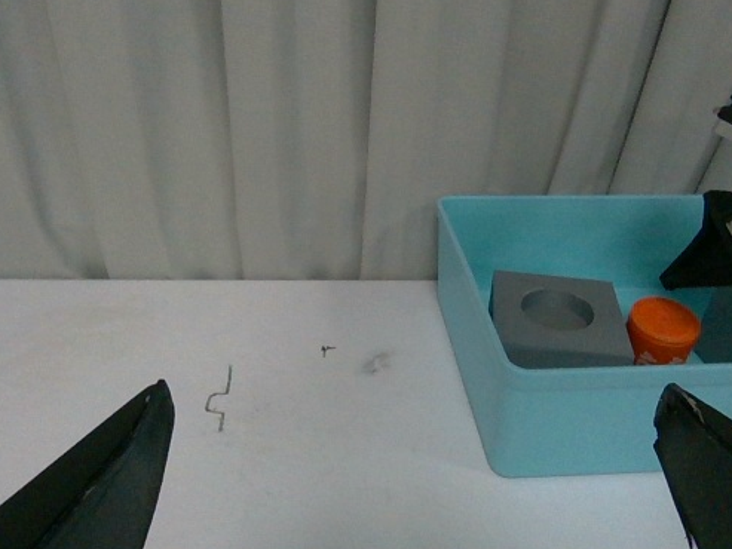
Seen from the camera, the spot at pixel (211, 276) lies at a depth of 595 mm.
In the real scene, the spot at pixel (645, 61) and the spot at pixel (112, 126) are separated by 445 mm, point to point.
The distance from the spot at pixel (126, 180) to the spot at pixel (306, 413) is 258 mm.
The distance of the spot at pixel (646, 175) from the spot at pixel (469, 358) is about 255 mm.
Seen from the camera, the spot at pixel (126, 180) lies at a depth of 512 mm.
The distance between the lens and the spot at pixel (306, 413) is 448 mm.
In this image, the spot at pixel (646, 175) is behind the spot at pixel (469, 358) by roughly 98 mm.
